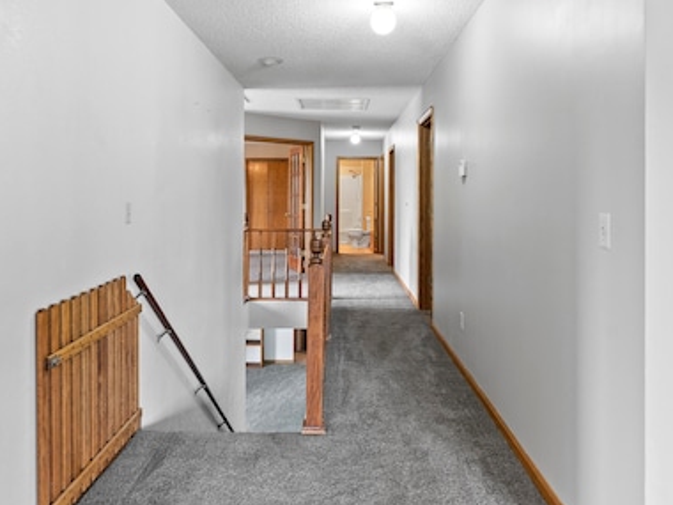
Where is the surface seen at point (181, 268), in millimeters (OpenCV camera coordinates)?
(-1032, 97, 3796)

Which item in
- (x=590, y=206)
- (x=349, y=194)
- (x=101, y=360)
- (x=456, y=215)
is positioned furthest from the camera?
(x=349, y=194)

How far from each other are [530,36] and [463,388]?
7.39ft

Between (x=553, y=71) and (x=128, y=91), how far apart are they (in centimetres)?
201

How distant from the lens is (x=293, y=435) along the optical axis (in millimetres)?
3053

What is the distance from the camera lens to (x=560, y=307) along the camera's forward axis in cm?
227

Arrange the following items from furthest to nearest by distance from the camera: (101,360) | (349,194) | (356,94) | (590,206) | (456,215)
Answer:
(349,194)
(356,94)
(456,215)
(101,360)
(590,206)

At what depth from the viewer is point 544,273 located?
2433mm

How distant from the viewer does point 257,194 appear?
10876mm

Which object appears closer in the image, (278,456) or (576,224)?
(576,224)

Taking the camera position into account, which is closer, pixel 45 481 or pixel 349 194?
pixel 45 481

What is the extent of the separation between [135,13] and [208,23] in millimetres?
1032

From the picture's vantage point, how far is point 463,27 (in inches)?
152

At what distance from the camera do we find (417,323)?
5.76m

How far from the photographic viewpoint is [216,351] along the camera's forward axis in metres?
4.93

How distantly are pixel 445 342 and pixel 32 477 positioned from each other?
11.1ft

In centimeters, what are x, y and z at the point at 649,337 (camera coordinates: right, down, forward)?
(90, 24, 165)

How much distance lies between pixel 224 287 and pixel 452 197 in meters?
2.21

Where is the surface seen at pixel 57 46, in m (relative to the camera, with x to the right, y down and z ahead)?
(-1.05, -0.77, 2.07)

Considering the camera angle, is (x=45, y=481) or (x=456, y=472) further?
(x=456, y=472)

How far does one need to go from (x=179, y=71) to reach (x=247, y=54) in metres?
1.08

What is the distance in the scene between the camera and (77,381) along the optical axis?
2.29m

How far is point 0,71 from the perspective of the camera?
1730 millimetres
